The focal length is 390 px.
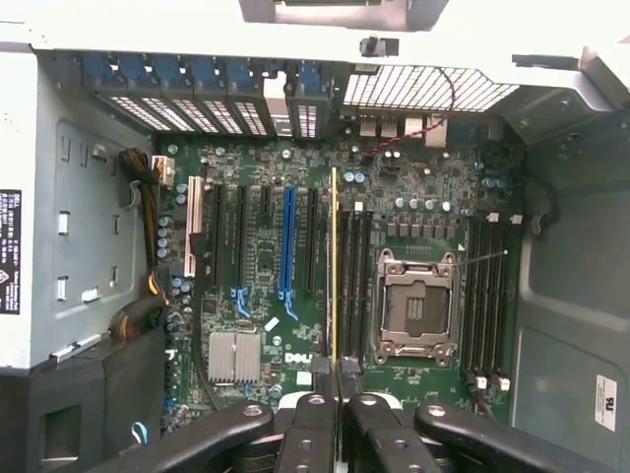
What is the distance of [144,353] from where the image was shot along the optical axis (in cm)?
28.3

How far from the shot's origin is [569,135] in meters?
0.26

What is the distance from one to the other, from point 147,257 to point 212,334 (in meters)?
0.09

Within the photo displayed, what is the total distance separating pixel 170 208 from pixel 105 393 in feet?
0.54

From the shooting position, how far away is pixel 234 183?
1.121ft

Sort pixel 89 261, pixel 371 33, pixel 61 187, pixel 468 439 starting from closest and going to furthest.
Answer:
pixel 468 439 < pixel 371 33 < pixel 61 187 < pixel 89 261

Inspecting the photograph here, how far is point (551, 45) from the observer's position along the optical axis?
208 millimetres

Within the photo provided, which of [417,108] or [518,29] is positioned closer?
[417,108]

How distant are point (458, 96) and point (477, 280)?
16.0 cm

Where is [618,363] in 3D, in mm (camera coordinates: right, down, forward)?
(186, 74, 234)

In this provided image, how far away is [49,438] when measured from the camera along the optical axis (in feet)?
0.70

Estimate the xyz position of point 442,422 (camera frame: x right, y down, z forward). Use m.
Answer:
(0.032, 0.045, 0.096)

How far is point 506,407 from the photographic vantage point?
0.35 metres

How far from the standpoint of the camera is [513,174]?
1.126 ft

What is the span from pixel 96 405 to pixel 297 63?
0.23m

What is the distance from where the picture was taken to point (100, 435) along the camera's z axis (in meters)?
0.23

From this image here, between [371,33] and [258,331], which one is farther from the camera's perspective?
[258,331]
